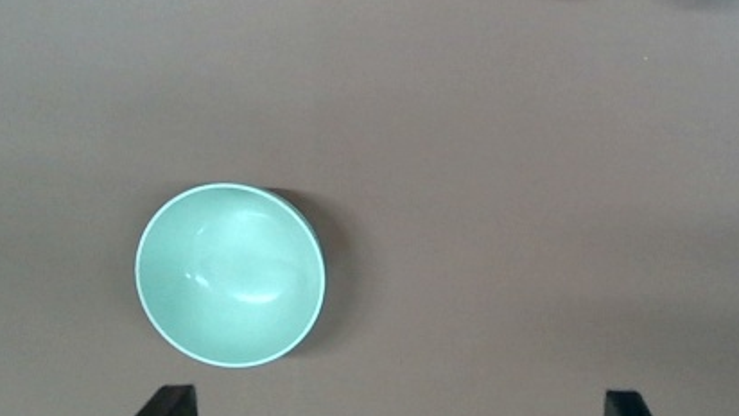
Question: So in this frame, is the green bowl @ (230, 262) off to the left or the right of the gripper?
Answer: left

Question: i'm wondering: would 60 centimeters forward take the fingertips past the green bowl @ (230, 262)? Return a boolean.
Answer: true

